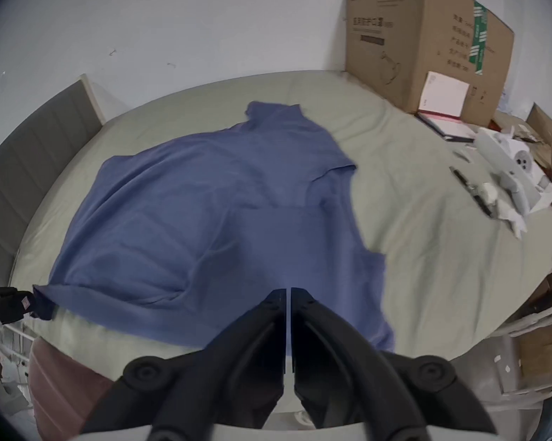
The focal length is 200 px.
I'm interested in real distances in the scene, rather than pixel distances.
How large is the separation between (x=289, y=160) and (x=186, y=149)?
0.824 ft

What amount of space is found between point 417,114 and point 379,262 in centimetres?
56.7

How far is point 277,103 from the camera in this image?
539mm

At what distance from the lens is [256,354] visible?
0.06m

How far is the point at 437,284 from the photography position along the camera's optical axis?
18.7 cm

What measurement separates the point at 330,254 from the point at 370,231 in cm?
6.5

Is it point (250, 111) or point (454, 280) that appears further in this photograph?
point (250, 111)

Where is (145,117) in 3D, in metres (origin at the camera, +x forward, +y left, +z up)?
(0.665, 0.564, 0.425)

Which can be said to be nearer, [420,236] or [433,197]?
[420,236]

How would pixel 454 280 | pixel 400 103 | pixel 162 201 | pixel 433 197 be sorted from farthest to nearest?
pixel 400 103 → pixel 162 201 → pixel 433 197 → pixel 454 280

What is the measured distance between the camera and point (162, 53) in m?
0.69

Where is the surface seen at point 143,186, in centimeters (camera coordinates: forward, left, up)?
(35.9, 27.8, 6.7)

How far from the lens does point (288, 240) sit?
252 mm

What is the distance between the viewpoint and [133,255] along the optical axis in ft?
0.84

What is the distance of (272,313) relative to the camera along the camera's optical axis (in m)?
0.09

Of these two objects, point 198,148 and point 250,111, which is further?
point 250,111

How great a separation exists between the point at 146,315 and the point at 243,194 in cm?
22.0

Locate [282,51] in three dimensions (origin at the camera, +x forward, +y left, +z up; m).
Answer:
(0.775, -0.019, 0.853)

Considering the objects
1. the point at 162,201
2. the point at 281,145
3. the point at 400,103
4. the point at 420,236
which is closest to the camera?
the point at 420,236

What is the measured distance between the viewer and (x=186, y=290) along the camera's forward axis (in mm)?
215

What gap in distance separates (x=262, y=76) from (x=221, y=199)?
82.6cm

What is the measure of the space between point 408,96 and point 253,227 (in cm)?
61.4

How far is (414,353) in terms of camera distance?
0.484 feet
